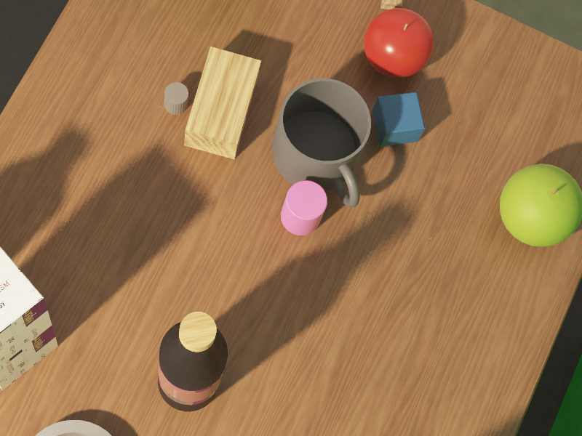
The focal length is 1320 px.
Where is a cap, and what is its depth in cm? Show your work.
Position in the image: (176, 98)
Opposite edges: (175, 114), (177, 82)
Size in the image = sqrt((177 - 175)^2 + (114 - 82)^2) = 32 px
Actual size ≈ 3.4 cm
Depth = focal length * actual size / size in the image = 1320 * 3.4 / 32 = 140.2 cm
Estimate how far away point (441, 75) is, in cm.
141.7
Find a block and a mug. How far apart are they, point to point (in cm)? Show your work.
Block: at (222, 102), depth ≈ 133.0 cm
Mug: at (322, 135), depth ≈ 137.7 cm
Gap across the image ≈ 10.7 cm
Depth gap = 137.7 - 133.0 = 4.7 cm
Distance = sqrt(gap across the image^2 + depth gap^2) = sqrt(10.7^2 + 4.7^2) = 11.7 cm
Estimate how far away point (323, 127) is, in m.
1.380
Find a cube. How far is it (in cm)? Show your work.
Position in the image: (398, 119)
Opposite edges: (395, 95), (402, 143)
Size in the image = sqrt((402 - 395)^2 + (143 - 95)^2) = 49 px
Actual size ≈ 5.2 cm
Depth = focal length * actual size / size in the image = 1320 * 5.2 / 49 = 140.1 cm
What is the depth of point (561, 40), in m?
1.868
